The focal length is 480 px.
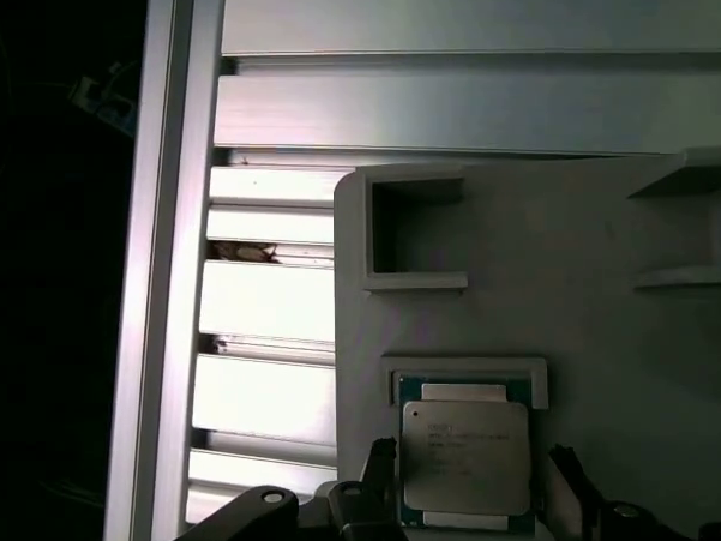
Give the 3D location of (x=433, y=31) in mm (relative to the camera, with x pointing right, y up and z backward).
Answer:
(29, 96, -193)

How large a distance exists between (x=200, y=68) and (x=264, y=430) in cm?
15.6

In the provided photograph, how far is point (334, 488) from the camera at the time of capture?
106 mm

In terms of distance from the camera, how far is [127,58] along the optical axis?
1.094 meters

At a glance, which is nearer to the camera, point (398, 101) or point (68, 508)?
point (398, 101)

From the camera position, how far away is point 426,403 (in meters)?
0.163

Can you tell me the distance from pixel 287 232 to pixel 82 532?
1215 millimetres

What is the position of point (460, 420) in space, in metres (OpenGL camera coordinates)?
(0.034, -0.051, -0.161)

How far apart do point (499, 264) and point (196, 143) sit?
13.6 cm

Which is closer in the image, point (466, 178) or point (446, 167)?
point (446, 167)

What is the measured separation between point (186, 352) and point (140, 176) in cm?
7.9

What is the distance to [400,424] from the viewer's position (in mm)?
171

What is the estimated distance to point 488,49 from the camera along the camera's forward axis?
18.9cm

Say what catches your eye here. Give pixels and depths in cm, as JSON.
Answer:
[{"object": "cpu", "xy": [464, 455], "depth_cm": 15.9}]

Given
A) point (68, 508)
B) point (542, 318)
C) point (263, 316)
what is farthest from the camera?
point (68, 508)

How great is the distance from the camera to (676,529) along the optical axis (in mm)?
164

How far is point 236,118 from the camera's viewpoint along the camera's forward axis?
0.664 feet

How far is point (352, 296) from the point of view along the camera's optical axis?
0.602 ft
